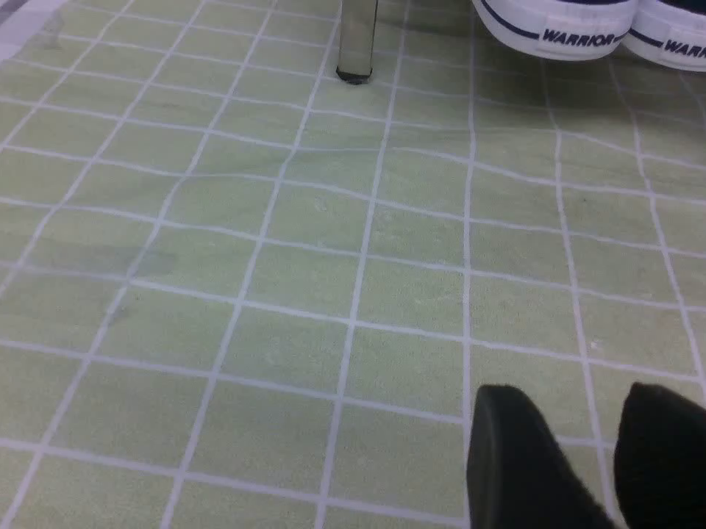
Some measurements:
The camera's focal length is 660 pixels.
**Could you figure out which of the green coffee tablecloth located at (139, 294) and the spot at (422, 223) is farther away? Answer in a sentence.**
Of the green coffee tablecloth located at (139, 294) and the spot at (422, 223), the more remote from the camera is the spot at (422, 223).

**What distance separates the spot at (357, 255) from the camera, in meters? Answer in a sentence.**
The camera sees the spot at (357, 255) at a depth of 0.306m.

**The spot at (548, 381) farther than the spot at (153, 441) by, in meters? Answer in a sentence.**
Measured from the camera, the spot at (548, 381) sits behind the spot at (153, 441) by 0.039m.

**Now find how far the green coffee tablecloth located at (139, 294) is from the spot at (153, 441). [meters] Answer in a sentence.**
The segment joining the spot at (153, 441) and the green coffee tablecloth located at (139, 294) has a length of 0.070m.

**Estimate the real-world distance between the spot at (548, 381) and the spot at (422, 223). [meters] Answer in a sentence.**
The spot at (548, 381) and the spot at (422, 223) sit about 0.099m from each other.

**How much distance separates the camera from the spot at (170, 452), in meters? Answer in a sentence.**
The spot at (170, 452) sits 0.227m from the camera.

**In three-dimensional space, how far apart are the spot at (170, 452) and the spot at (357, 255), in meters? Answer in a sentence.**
In the real scene, the spot at (170, 452) and the spot at (357, 255) are separated by 0.124m, point to point.

